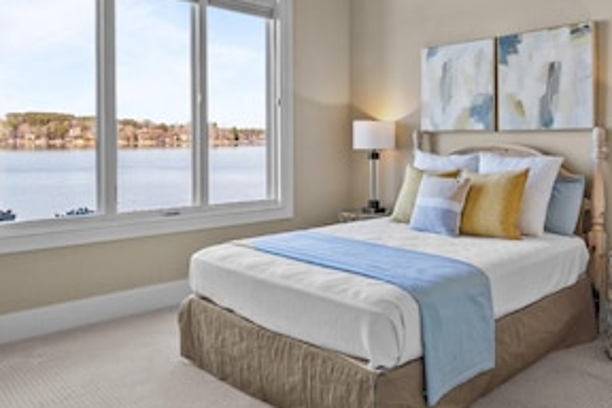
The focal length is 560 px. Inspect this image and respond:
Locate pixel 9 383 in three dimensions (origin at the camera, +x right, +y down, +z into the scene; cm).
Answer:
(-142, 85, 309)

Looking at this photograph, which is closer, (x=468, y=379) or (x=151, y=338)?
(x=468, y=379)

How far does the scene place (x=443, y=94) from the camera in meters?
4.25

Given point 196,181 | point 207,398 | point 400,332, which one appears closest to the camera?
point 400,332

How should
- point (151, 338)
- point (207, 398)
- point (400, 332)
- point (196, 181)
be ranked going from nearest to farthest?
point (400, 332) → point (207, 398) → point (151, 338) → point (196, 181)

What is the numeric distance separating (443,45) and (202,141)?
2002 millimetres

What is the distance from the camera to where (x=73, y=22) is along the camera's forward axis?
380cm

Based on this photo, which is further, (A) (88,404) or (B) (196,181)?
(B) (196,181)

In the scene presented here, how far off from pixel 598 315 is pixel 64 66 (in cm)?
370

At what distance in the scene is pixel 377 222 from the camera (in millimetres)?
3880

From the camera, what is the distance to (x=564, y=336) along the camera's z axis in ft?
10.2

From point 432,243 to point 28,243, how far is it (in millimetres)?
2420

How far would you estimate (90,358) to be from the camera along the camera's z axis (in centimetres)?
338

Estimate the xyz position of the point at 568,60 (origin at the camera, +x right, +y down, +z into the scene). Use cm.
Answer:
(172, -94, 342)

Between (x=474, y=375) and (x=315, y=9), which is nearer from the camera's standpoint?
(x=474, y=375)

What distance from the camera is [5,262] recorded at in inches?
143

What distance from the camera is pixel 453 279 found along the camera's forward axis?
7.93 ft

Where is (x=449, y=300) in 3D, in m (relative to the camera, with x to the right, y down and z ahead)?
(0.61, 0.39, 2.35)

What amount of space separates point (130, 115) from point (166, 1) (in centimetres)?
90

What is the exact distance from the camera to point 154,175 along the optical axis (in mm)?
4241

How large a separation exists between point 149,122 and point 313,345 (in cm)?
239

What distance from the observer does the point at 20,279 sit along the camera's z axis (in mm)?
3677

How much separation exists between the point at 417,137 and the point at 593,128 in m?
1.43
